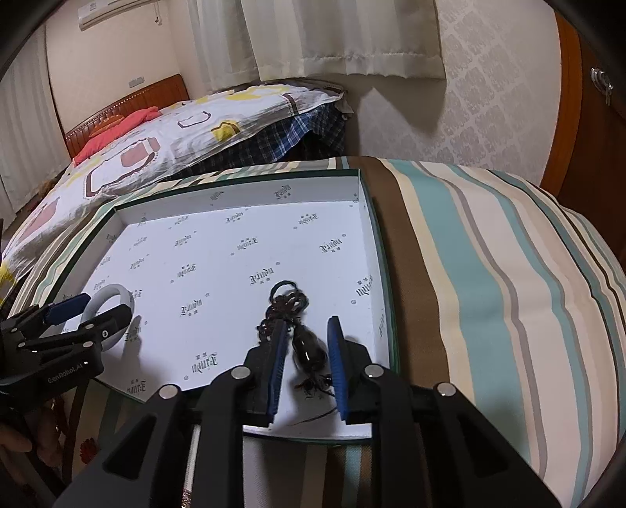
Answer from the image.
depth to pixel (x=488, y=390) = 9.4 cm
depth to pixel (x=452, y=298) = 13.9 cm
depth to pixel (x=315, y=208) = 22.4 cm
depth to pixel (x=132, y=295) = 17.9 cm
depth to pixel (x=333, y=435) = 9.7 cm
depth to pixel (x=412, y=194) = 21.6 cm
